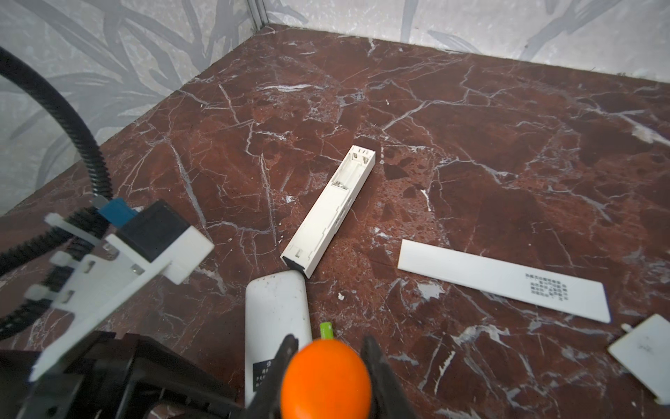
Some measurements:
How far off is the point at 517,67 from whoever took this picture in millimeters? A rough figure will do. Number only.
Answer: 344
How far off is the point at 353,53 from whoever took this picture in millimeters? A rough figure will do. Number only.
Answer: 438
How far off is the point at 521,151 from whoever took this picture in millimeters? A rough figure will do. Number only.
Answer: 267
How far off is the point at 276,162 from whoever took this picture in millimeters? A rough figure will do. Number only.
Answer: 318
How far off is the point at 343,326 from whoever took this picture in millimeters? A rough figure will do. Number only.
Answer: 202
